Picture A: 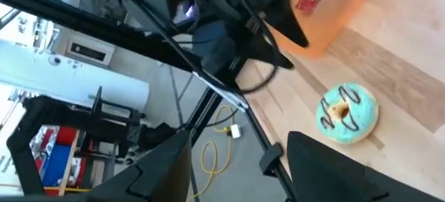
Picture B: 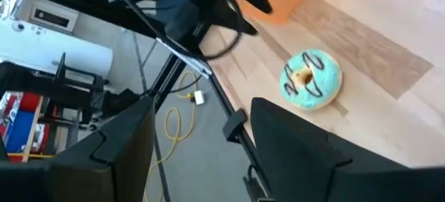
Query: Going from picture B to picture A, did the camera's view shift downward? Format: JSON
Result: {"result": "no"}
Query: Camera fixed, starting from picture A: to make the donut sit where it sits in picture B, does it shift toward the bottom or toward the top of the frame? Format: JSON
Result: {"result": "toward the top"}
